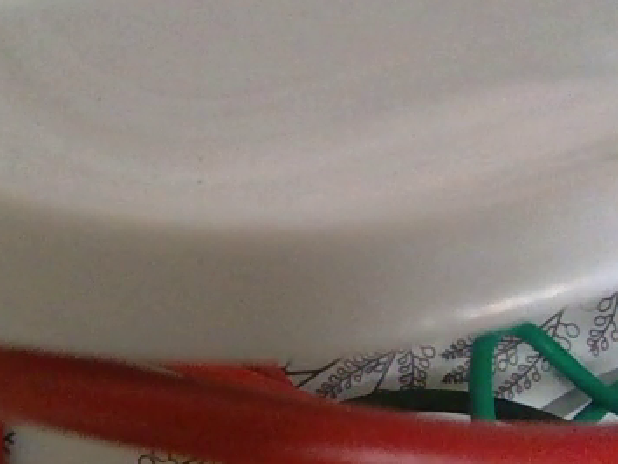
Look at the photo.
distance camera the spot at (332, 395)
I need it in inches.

3.8

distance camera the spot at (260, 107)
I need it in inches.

3.8

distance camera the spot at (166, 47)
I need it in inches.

3.7

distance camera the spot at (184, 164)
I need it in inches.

3.7

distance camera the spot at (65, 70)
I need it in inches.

3.6

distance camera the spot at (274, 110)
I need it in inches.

3.8

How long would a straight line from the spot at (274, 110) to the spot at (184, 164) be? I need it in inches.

0.6

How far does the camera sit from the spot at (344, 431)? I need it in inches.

2.1

